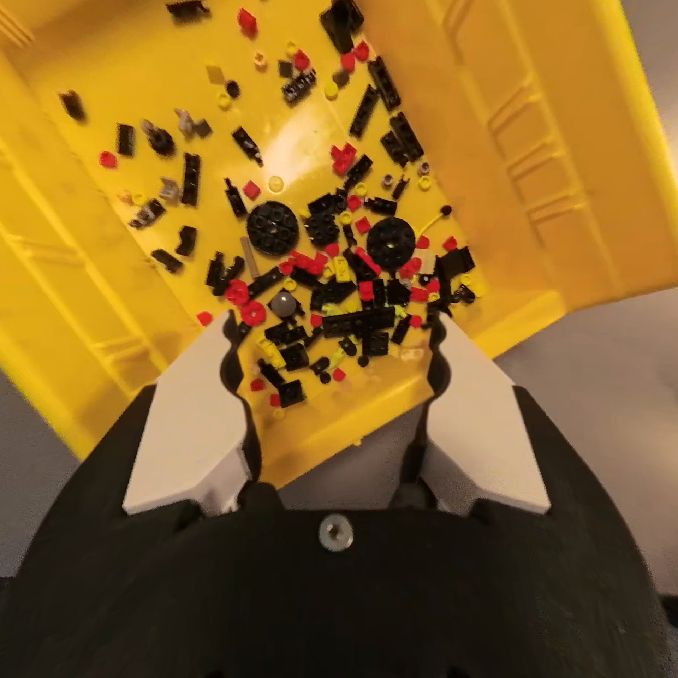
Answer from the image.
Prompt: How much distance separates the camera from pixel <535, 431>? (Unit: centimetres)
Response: about 7.3 cm

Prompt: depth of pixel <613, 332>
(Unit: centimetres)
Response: about 21.2 cm

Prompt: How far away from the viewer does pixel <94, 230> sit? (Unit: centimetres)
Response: about 14.6 cm

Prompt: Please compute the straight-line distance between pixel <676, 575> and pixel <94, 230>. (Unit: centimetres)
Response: about 50.8 cm

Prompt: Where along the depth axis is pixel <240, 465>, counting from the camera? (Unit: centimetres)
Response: about 6.8 cm

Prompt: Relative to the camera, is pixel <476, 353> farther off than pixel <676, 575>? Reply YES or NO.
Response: NO

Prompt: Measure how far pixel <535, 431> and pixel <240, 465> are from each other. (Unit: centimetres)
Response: about 7.4 cm

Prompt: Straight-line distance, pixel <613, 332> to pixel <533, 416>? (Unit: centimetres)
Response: about 20.5 cm

